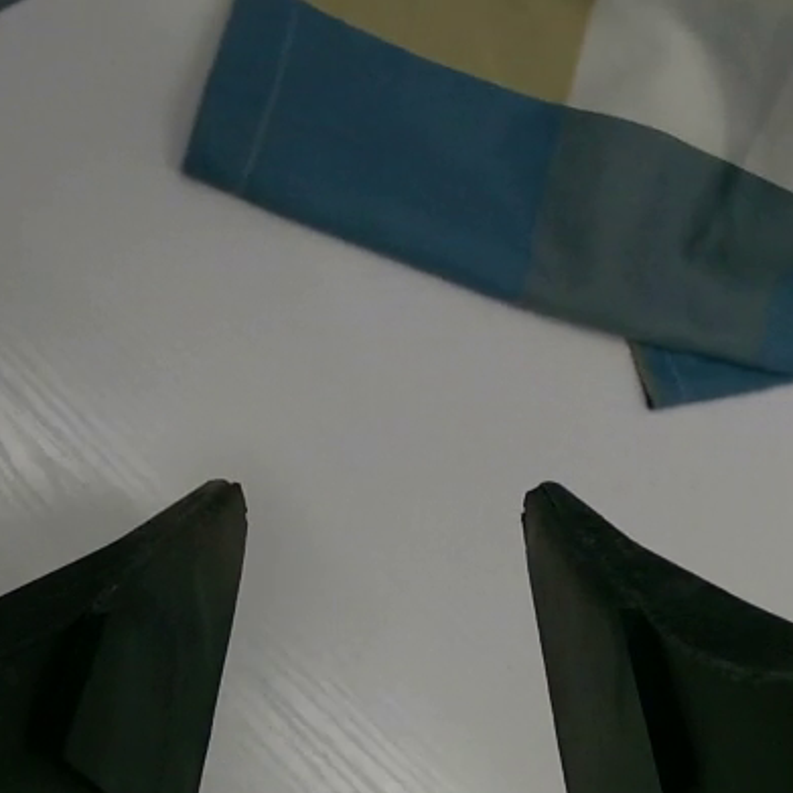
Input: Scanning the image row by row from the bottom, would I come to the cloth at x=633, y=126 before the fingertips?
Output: No.
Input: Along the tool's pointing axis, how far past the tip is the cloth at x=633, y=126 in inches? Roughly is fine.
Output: About 9 inches along the axis.
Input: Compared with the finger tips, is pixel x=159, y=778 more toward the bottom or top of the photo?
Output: Pixel x=159, y=778 is closer to the bottom edge than the finger tips.
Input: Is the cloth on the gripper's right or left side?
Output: Right!
